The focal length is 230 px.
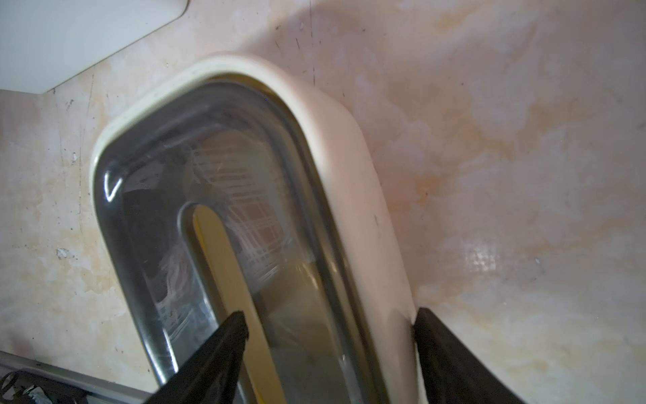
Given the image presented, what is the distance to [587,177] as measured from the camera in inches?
3.91

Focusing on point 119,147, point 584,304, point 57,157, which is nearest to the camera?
point 119,147

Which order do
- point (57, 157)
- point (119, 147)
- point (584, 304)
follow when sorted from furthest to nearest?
point (57, 157) → point (584, 304) → point (119, 147)

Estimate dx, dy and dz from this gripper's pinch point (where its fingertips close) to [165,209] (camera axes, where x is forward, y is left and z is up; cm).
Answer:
(-0.4, 6.5, 4.7)

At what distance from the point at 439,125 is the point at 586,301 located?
0.104 metres

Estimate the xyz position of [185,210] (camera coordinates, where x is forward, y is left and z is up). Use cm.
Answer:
(9.0, 5.6, -0.4)

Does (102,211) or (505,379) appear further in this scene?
(505,379)

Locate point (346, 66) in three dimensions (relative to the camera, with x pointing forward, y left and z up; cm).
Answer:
(12.5, -1.2, 6.8)

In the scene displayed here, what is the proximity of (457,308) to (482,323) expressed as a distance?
14 millimetres

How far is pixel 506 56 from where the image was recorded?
10.2 centimetres

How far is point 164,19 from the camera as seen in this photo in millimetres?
151

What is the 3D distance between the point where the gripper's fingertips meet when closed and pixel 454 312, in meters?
0.080

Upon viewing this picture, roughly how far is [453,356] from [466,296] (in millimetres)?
64

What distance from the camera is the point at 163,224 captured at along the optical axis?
93mm

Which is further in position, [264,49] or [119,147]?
[264,49]

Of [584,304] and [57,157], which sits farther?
[57,157]

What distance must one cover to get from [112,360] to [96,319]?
0.049 m

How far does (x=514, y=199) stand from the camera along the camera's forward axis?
109 millimetres

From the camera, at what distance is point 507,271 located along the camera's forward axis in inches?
4.55

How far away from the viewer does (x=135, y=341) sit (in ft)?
0.795

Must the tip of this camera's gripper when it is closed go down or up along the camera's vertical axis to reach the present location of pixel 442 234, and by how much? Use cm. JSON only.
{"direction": "up", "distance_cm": 3.3}

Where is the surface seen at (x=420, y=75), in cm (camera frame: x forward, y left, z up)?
(11.4, -4.8, 5.8)

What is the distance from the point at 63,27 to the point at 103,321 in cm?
27.2

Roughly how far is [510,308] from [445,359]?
7.3 cm

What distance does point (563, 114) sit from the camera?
99 millimetres

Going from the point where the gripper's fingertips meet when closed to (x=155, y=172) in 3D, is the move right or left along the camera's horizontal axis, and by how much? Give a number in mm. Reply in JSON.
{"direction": "left", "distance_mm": 68}

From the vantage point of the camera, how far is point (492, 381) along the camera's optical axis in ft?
0.203
